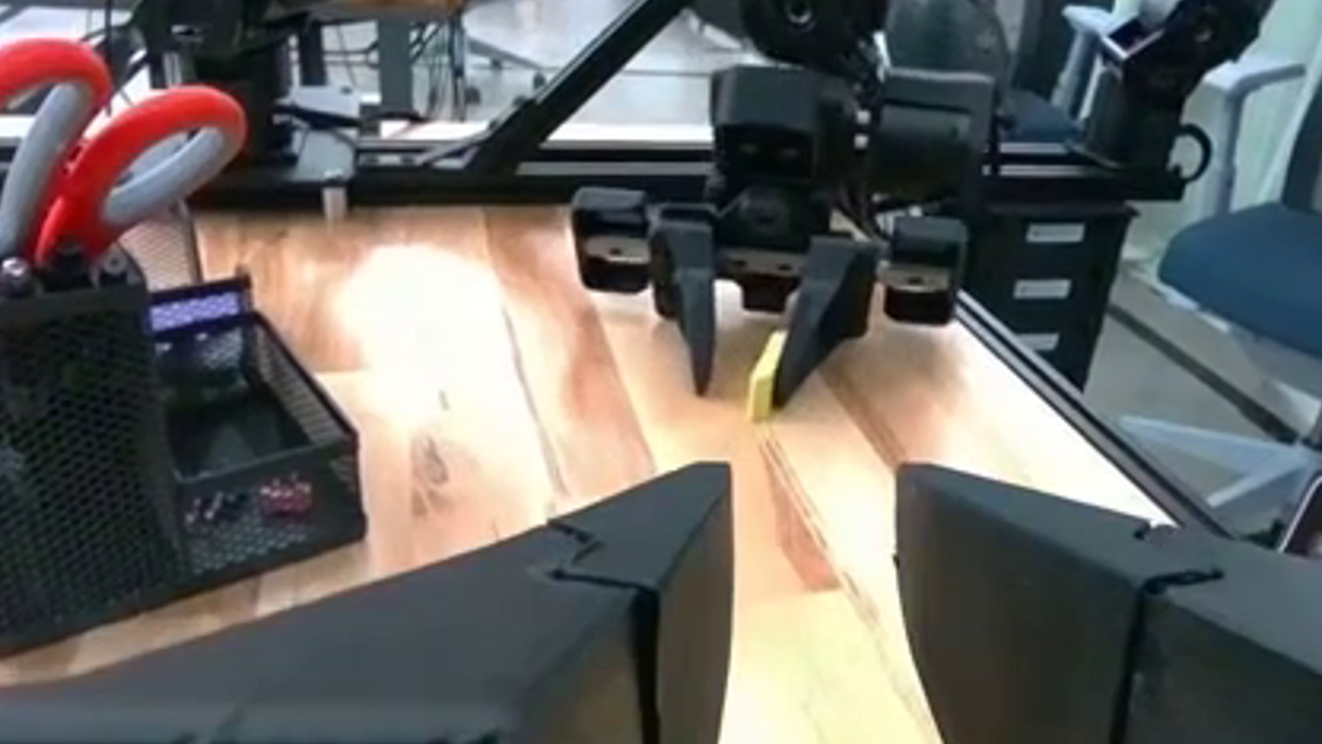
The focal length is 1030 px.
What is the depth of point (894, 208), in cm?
51.5
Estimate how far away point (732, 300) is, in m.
0.53
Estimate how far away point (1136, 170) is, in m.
0.76
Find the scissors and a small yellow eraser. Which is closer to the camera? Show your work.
Scissors: at (74, 201), depth ≈ 28.4 cm
Small yellow eraser: at (773, 348), depth ≈ 45.3 cm
Comparison: 28.4 < 45.3
Answer: scissors
